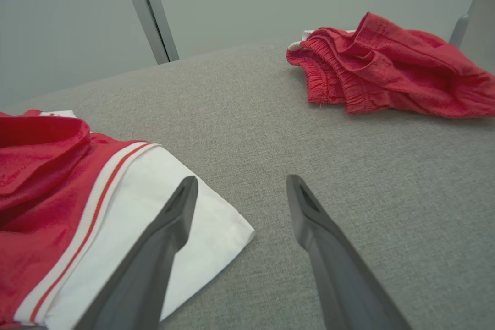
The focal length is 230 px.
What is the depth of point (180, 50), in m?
0.711
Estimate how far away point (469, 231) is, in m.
0.135
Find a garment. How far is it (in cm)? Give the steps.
Location: (33, 171)
Opposite edges: (54, 115), (54, 312)
Size in the image = 312 - 115 = 197 px
Actual size ~ 14.6 cm
Distance from the camera = focal length * actual size / size in the image = 230 * 14.6 / 197 = 17.0 cm
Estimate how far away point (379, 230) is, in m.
0.144
